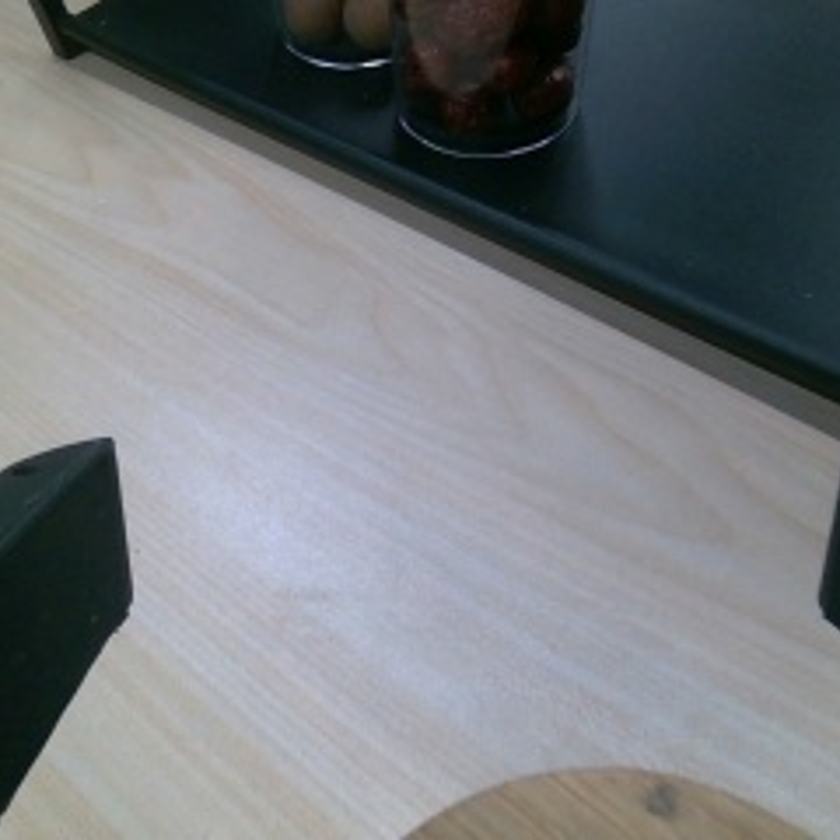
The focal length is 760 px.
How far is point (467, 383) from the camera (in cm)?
21.3
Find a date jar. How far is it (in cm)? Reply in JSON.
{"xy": [491, 57], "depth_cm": 22.8}
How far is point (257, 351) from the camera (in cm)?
22.4
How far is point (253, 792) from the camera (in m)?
0.156
